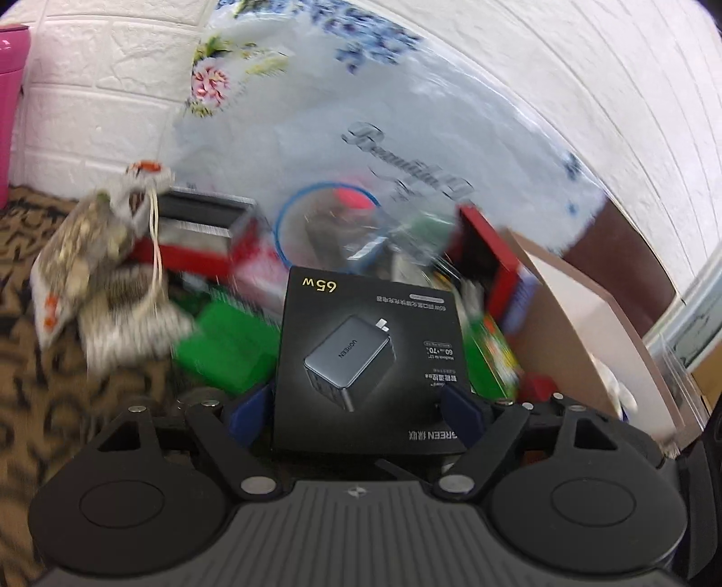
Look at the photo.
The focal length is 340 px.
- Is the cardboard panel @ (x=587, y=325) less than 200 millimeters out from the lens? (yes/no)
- No.
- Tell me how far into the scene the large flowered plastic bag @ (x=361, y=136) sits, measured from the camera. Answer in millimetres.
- 264 millimeters.
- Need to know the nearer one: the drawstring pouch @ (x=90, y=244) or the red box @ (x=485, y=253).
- The drawstring pouch.
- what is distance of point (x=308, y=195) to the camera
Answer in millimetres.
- 296 millimeters.
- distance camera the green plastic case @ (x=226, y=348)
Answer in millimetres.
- 197 millimeters.
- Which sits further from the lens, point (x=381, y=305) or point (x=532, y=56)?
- Point (x=532, y=56).
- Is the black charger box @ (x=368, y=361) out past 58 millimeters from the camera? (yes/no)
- Yes.
